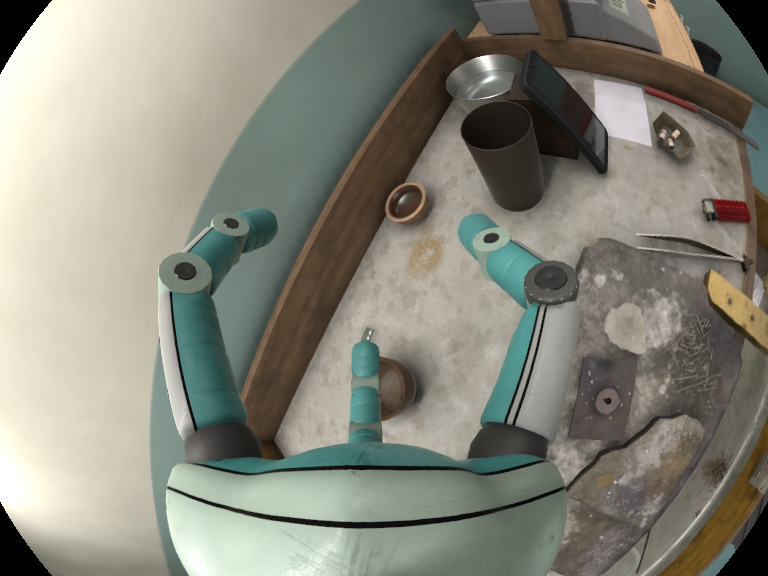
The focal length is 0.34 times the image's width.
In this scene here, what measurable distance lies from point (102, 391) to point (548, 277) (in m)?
0.47

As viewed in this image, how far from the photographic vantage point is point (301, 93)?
9.75 inches

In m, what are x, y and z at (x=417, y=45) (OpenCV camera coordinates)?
(0.055, -0.401, 0.306)

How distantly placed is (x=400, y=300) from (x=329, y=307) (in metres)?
0.11

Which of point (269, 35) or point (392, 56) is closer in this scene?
point (269, 35)

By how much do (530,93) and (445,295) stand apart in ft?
0.75

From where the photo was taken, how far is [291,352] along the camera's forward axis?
35.4cm

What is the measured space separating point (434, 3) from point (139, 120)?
0.50 metres

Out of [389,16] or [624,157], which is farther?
[389,16]

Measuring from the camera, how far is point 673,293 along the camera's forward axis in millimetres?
130

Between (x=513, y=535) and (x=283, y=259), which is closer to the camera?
(x=513, y=535)

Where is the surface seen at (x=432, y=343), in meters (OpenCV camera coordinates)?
(0.053, 0.061, 0.285)

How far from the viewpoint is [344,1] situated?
200 millimetres

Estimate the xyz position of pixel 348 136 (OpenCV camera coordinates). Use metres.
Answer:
(-0.049, -0.207, 0.320)

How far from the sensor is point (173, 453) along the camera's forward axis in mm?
296

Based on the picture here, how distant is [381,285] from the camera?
1.135 ft

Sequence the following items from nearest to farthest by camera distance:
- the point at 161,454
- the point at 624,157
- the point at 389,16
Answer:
1. the point at 624,157
2. the point at 389,16
3. the point at 161,454

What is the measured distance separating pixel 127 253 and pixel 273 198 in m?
0.19

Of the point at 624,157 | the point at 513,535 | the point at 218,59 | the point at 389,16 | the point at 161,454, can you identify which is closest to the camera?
the point at 513,535

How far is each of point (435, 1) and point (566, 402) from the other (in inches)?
24.68

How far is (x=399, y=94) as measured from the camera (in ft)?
0.97

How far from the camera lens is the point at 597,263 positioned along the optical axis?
183 mm

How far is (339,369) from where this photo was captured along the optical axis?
35.2 cm
